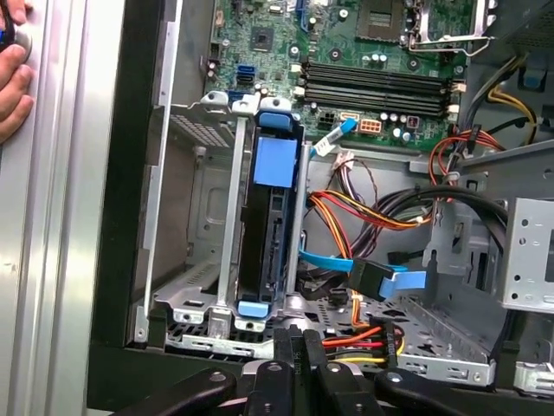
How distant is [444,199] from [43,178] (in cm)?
38.9

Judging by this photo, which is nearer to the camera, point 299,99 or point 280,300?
point 280,300

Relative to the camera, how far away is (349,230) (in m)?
0.34

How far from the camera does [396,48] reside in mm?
324

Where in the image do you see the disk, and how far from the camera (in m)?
[274,232], 0.196 m

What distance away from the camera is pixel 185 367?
0.18m

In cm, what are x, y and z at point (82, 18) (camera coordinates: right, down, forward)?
(-19.8, -19.8, 34.5)

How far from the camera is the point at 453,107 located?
30.4cm

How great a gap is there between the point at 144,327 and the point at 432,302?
10.73 inches

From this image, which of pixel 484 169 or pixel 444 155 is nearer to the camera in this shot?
pixel 484 169

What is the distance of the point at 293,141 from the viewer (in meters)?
0.19

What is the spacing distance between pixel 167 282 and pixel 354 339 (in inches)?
6.34

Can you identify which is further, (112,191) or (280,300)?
(280,300)

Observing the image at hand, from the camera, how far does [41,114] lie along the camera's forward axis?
13.74 inches

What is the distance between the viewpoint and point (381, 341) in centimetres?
16.6

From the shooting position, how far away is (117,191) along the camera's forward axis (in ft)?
0.57

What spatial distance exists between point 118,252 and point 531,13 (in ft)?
1.08

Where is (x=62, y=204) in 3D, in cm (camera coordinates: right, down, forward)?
(-22.2, -0.9, 35.2)
